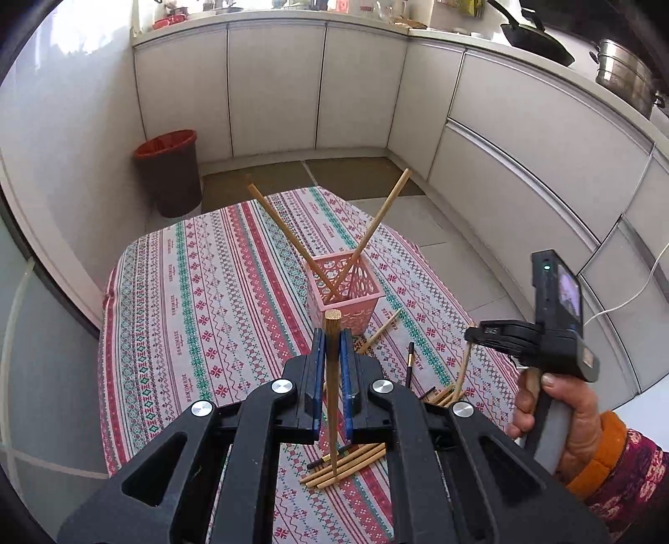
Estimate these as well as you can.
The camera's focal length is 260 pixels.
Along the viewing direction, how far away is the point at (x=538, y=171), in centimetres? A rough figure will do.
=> 53
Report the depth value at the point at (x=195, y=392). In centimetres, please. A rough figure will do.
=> 28
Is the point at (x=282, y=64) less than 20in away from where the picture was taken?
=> No
